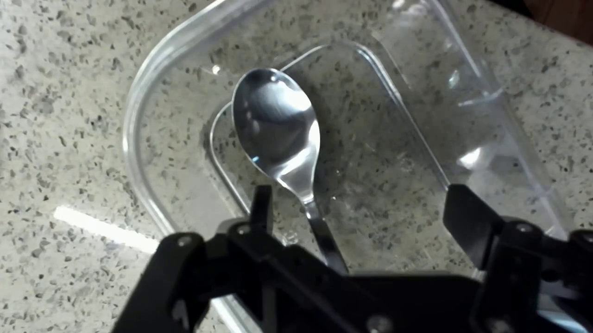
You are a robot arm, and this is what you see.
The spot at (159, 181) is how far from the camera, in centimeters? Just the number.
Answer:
17.6
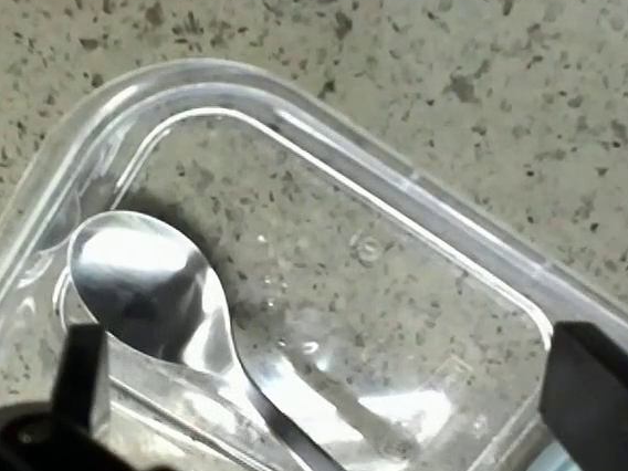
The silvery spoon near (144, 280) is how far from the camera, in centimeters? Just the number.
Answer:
24.3
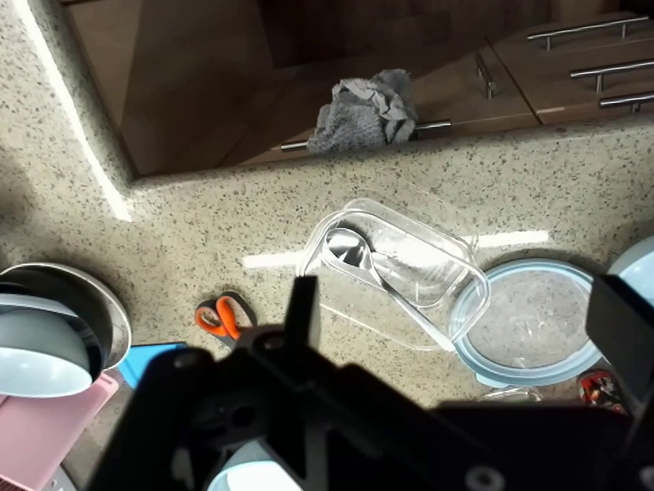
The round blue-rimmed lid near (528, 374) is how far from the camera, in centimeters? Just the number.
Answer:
61.6
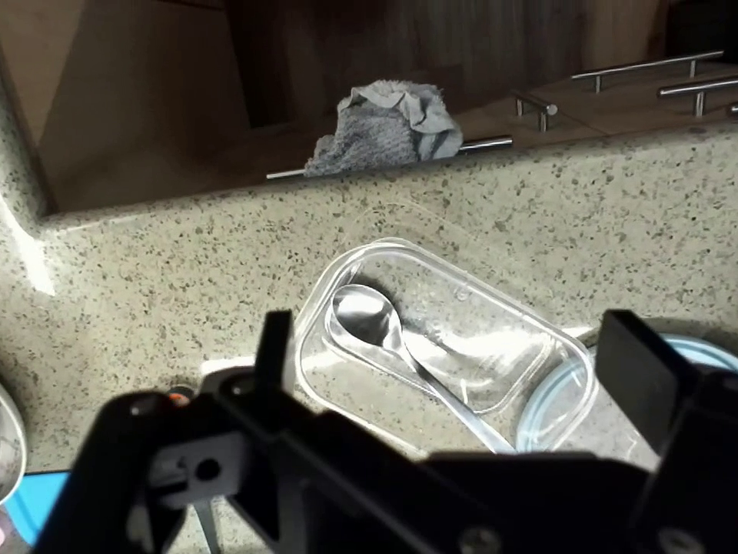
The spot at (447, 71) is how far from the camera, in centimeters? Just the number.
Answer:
113.6
